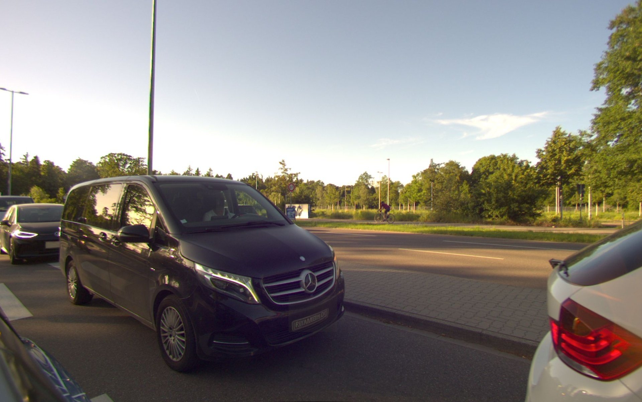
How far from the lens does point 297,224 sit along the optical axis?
4.18 m

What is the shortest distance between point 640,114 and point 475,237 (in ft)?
61.5

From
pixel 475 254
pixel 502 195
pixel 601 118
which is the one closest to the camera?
pixel 475 254

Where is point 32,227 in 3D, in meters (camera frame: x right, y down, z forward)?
(-7.43, 0.70, 8.73)

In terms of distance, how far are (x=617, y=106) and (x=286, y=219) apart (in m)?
32.8

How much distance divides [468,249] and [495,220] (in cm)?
1498

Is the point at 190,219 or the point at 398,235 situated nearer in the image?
the point at 190,219

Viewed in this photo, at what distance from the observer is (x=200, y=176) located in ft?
13.8

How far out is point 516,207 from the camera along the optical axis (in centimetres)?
2178

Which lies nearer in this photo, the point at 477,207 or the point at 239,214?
the point at 239,214

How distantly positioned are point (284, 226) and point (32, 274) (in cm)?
692

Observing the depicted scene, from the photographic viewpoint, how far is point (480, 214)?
974 inches

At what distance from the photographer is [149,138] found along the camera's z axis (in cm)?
1193

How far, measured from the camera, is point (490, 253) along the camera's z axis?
9651 millimetres

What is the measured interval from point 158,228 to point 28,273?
5.82m

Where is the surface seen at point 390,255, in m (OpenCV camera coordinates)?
(2.04, 1.47, 9.08)

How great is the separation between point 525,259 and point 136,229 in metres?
8.85

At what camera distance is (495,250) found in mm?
10157

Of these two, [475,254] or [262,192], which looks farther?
[475,254]

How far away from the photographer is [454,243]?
1212cm

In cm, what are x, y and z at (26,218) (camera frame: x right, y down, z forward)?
(-895, 57, 1032)

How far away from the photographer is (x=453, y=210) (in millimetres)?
25617

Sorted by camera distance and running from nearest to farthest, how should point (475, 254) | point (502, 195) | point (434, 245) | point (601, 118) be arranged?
point (475, 254), point (434, 245), point (502, 195), point (601, 118)
